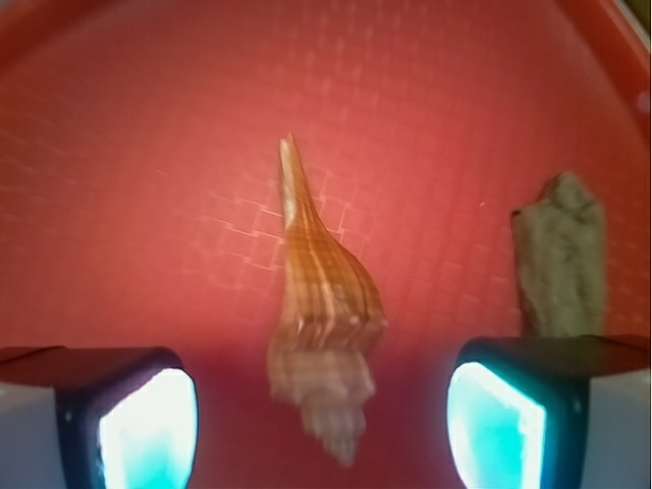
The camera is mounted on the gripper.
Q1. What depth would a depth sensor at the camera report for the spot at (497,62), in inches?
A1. 5.0 inches.

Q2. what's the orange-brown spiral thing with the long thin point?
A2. it's a seashell.

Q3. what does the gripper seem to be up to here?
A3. lining up to grasp something

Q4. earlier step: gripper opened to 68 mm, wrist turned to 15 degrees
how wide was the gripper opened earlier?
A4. it was opened to 68 mm.

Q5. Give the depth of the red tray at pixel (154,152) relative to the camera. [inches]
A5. 4.4 inches.

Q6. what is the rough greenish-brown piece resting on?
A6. a red textured surface

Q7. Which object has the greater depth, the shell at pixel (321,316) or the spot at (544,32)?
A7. The spot at (544,32).

